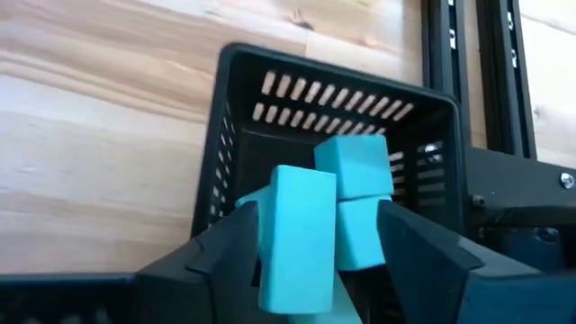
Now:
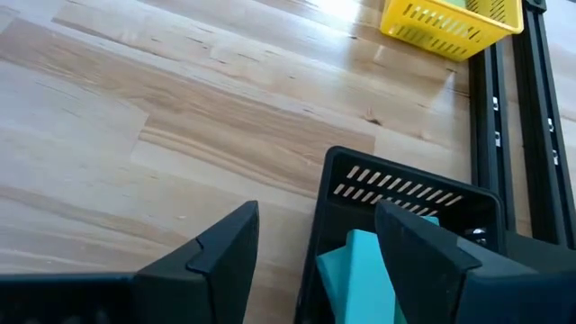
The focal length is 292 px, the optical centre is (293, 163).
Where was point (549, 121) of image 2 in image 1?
[509, 15]
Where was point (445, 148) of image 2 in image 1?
[393, 56]
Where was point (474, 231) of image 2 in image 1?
[426, 148]
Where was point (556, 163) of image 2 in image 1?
[515, 65]
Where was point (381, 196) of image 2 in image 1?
[314, 116]
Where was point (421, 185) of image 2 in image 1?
[361, 94]
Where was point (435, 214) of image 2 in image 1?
[382, 133]
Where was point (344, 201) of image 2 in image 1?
[268, 128]
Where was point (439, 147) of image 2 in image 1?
[386, 54]
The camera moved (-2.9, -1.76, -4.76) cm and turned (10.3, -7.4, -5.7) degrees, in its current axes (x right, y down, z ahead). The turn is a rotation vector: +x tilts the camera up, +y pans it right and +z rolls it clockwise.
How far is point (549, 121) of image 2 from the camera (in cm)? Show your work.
Match in image 1: (509, 15)
Lens distortion: small
Corrected for the turn = (509, 15) rotated by (-10.3, 7.4, 5.7) degrees = (568, 88)
Shift in y = 88 - 121 = -33 px
Pixels from centre = 88 - 163 = -75 px
Depth = (focal length * move down - pixels from centre * move ahead) / shift = (292 * (-1.76) - (-75) * (-4.76)) / (-33) = (-513.92 - 357) / (-33) = -870.92 / (-33) = 26.4 cm
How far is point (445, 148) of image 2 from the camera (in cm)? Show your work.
Match in image 1: (393, 56)
Lens distortion: small
Corrected for the turn = (393, 56) rotated by (-10.3, 7.4, 5.7) degrees = (439, 120)
Shift in y = 120 - 148 = -28 px
Pixels from centre = 120 - 163 = -43 px
Depth = (focal length * move down - pixels from centre * move ahead) / shift = (292 * (-1.76) - (-43) * (-4.76)) / (-28) = (-513.92 - 204.68) / (-28) = -718.6 / (-28) = 25.7 cm
